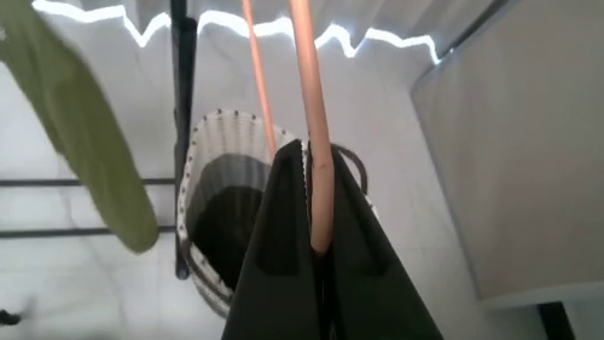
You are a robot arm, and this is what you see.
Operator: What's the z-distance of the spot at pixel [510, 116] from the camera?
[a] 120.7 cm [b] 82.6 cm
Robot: a
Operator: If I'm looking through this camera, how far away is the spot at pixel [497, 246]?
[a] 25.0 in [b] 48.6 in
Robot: b
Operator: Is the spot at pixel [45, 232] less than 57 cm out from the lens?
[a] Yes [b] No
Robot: b
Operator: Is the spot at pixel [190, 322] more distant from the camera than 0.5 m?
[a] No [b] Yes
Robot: b
